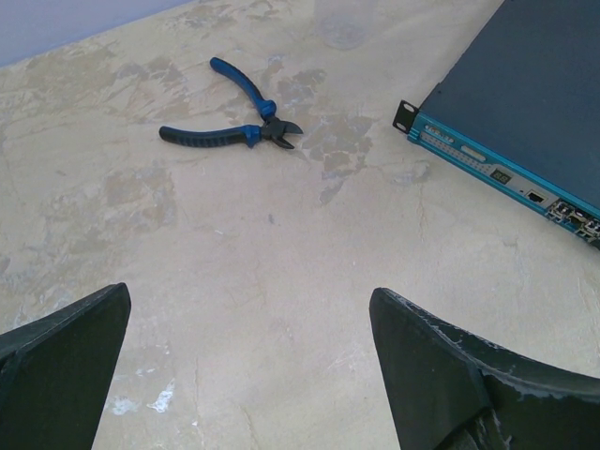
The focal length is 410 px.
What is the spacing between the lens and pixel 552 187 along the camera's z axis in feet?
1.225

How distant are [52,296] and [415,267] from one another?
0.351 metres

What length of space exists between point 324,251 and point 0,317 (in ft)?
1.049

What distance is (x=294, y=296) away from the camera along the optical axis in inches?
14.83

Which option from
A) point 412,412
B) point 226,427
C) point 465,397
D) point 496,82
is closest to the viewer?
point 465,397

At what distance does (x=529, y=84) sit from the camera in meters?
0.415

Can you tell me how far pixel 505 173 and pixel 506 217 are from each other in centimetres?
4.4

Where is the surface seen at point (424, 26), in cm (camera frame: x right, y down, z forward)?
(14.9, -24.0, 50.2)

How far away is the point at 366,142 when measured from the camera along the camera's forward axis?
440 mm

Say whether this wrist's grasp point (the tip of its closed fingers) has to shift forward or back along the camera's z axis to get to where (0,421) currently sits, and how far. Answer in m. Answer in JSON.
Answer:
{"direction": "back", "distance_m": 0.073}

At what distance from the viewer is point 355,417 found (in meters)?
0.339

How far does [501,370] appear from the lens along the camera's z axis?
0.252 ft

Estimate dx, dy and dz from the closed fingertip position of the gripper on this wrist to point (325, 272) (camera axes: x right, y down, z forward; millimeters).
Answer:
(42, 20, 239)

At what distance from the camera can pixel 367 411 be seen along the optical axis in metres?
0.342

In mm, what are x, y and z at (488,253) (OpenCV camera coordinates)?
(177, 27, 394)

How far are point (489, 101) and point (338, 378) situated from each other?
0.980 ft

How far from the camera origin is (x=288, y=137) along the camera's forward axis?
442 millimetres

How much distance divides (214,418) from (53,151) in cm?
33.7

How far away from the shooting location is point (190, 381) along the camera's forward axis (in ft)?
1.141

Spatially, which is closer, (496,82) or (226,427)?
(226,427)

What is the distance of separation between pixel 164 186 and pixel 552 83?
403 mm

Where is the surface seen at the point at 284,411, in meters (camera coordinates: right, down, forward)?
(-0.014, 0.157, 0.340)

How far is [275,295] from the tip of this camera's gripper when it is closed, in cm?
23.4

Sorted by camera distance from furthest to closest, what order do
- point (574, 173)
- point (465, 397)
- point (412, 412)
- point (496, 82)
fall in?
point (496, 82)
point (574, 173)
point (412, 412)
point (465, 397)

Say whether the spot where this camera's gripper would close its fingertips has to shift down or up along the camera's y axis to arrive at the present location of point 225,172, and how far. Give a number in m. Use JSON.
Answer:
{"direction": "up", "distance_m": 0.081}

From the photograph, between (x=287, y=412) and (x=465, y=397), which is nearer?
(x=465, y=397)

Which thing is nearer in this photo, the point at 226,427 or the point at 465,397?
the point at 465,397
